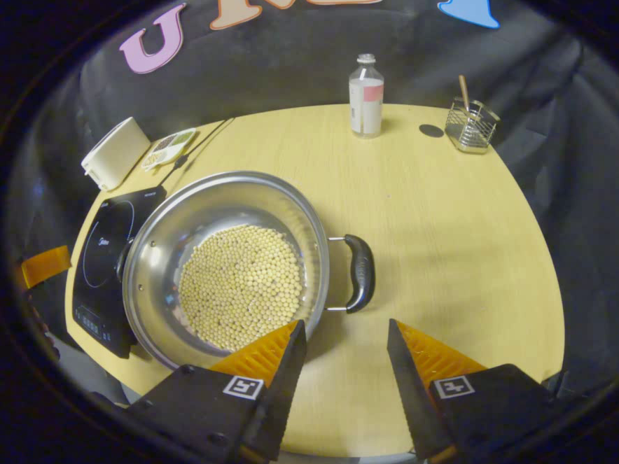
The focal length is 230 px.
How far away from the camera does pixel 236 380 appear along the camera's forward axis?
68 mm

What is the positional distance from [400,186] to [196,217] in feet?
1.026

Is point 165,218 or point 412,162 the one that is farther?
point 412,162

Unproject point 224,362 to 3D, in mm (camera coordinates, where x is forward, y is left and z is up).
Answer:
(88, 46, -72)

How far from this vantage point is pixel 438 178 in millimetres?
316

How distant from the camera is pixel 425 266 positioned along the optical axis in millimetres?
244

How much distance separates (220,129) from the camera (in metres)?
0.523

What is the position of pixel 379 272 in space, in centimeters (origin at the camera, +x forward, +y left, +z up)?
(25.2, -8.2, -5.5)

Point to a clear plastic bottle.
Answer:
(366,106)

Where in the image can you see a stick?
[463, 90]

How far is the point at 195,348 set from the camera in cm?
21.6

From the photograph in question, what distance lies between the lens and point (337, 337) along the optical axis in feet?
0.721

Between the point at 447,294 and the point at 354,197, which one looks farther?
the point at 354,197

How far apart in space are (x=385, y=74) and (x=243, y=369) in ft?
1.998

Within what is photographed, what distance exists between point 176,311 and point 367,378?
0.863 feet

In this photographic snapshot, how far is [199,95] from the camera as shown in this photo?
46.0 cm

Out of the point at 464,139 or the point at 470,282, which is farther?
the point at 464,139

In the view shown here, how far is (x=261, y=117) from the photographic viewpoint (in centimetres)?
51.8

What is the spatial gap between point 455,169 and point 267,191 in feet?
1.049
